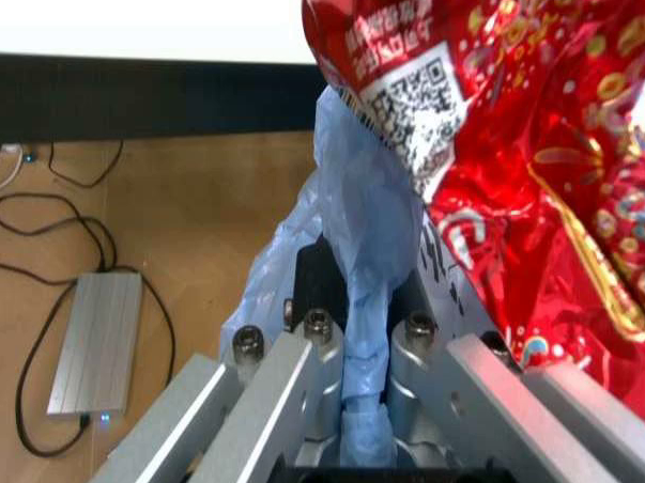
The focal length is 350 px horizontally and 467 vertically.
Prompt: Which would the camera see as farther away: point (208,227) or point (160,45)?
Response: Point (208,227)

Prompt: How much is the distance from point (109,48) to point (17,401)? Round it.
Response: 86 centimeters

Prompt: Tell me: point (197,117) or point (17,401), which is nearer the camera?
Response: Point (197,117)

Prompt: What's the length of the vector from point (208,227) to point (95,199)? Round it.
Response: 31 centimeters

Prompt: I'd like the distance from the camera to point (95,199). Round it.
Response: 97 centimeters

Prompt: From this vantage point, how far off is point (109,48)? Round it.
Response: 12 centimeters

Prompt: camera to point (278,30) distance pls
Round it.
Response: 16 centimeters

